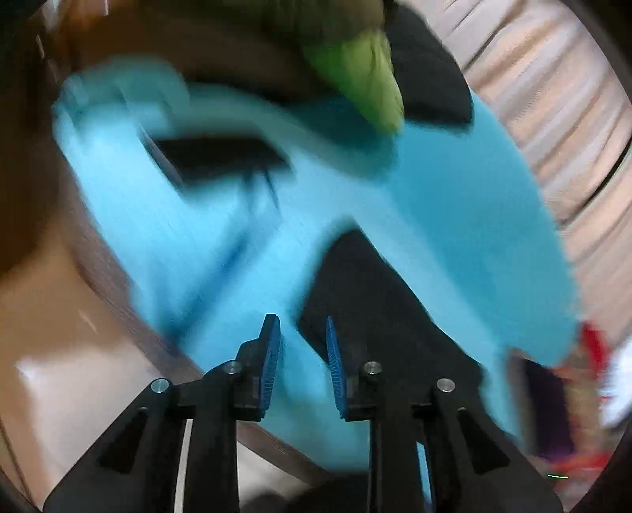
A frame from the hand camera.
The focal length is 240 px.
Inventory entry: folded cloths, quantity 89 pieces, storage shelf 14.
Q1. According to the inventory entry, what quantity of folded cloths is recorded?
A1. The recorded quantity is 89 pieces.

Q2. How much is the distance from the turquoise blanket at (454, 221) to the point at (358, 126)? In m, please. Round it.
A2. About 0.38 m, straight-line.

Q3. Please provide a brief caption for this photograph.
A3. Robot gripper above a covered surface

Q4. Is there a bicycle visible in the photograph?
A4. No, there is not.

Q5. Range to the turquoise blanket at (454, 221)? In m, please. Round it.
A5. I'd say 0.59 m.

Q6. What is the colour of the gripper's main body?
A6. The main body of the gripper is black.

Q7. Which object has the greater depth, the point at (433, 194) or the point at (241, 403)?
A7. I think the point at (433, 194).

